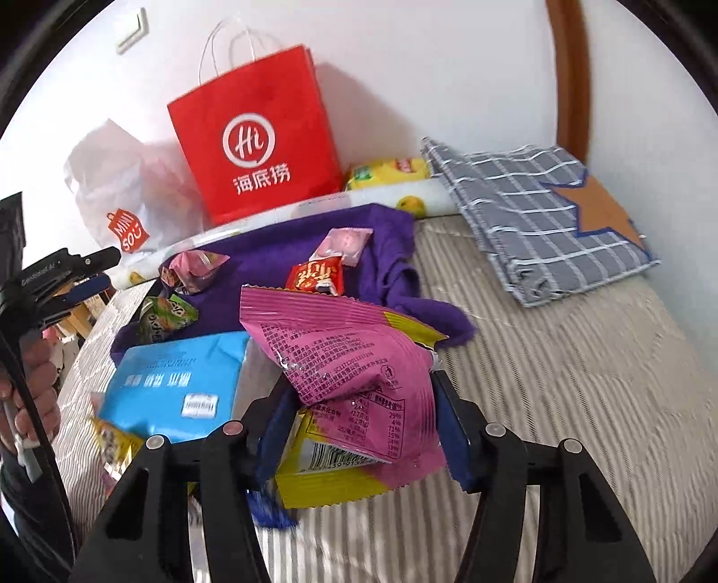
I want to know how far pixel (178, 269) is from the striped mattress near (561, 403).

41.3 cm.

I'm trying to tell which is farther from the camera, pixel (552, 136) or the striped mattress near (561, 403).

Pixel (552, 136).

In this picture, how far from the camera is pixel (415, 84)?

34.9 cm.

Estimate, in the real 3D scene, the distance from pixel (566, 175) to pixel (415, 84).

28.6 cm.

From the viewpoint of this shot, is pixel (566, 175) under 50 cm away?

Yes.

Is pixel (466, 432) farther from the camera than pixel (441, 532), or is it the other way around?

Pixel (441, 532).

